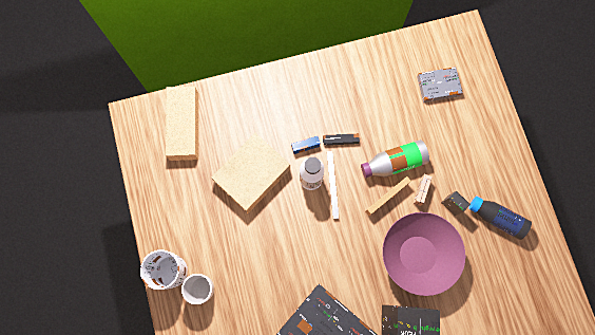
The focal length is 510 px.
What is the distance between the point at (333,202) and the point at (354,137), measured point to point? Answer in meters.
0.140

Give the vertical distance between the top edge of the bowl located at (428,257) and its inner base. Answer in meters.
0.045

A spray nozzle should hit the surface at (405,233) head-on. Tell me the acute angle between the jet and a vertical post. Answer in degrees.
43

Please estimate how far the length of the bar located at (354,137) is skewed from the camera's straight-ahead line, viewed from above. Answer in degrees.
86

